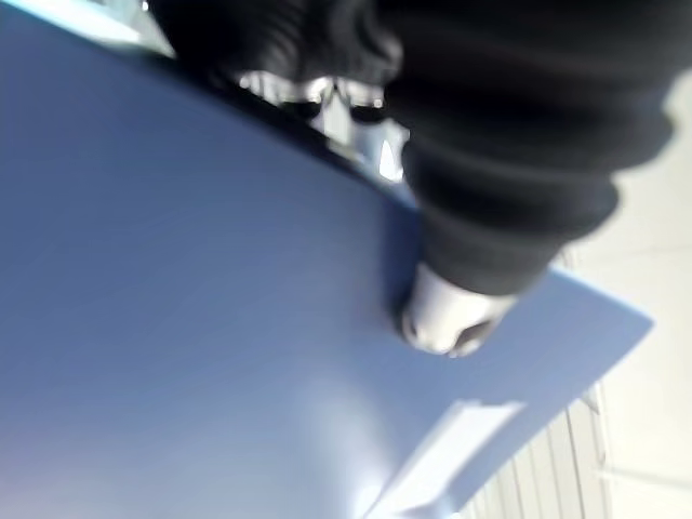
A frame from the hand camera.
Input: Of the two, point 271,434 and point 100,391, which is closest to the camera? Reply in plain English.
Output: Point 100,391 is nearer.
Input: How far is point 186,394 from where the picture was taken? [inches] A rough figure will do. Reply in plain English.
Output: 4 in.
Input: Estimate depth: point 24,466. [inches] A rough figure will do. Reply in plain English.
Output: The camera is 4 in from point 24,466.
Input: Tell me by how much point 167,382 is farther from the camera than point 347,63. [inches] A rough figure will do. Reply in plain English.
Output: Point 167,382 is 1 in farther back.
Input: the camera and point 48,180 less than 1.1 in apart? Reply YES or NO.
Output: NO
